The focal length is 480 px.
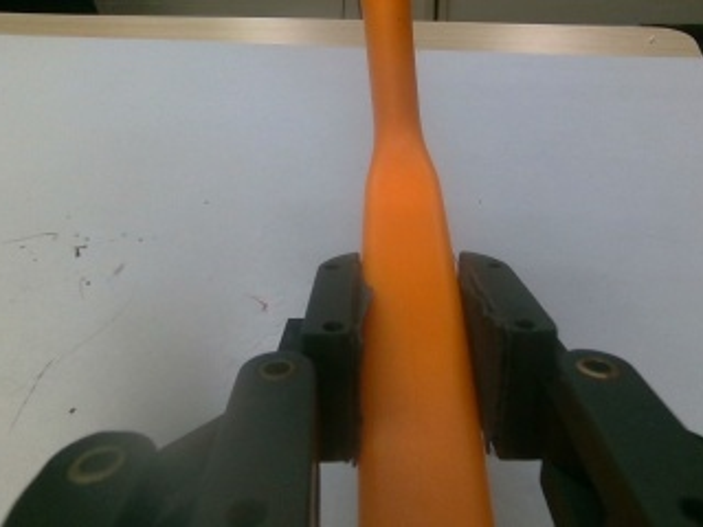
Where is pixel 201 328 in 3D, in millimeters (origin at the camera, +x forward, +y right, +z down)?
(192, -60, 26)

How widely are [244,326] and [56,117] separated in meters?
0.235

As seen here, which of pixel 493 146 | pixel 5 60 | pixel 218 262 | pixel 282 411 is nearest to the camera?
pixel 282 411

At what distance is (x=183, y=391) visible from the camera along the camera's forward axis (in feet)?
0.571

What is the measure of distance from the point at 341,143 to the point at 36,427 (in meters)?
0.191

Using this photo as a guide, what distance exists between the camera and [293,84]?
32.1cm

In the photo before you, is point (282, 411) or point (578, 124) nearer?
point (282, 411)

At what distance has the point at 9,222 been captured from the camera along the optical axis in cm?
25.0

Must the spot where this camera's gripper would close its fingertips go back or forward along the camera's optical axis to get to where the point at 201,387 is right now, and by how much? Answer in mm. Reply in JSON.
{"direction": "forward", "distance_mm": 63}

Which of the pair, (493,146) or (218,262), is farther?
(493,146)

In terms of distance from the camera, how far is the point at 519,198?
0.226 m

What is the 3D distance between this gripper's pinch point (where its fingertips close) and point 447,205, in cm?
12.4

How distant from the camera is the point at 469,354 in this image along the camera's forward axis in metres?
0.090

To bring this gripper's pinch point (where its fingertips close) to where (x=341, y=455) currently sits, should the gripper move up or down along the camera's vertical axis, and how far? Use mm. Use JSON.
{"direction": "down", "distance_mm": 27}

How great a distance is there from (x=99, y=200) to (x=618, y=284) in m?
0.252

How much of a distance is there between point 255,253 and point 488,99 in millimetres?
172

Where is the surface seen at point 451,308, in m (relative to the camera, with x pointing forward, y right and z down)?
(0.096, 0.020, 0.009)

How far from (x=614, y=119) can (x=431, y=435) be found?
252 mm

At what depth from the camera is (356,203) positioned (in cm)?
23.4

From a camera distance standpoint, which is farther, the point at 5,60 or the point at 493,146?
the point at 5,60

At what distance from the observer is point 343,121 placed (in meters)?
0.285

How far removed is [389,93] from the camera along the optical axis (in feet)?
0.556

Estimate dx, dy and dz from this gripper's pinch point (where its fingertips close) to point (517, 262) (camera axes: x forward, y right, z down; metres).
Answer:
(0.088, 0.057, -0.007)

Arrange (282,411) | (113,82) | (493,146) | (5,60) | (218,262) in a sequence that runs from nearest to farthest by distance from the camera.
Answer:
(282,411) → (218,262) → (493,146) → (113,82) → (5,60)

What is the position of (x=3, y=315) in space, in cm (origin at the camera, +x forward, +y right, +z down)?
(20.7, -14.8, 2.2)

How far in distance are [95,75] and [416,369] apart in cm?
37.3

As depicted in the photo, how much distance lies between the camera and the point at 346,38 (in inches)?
16.05
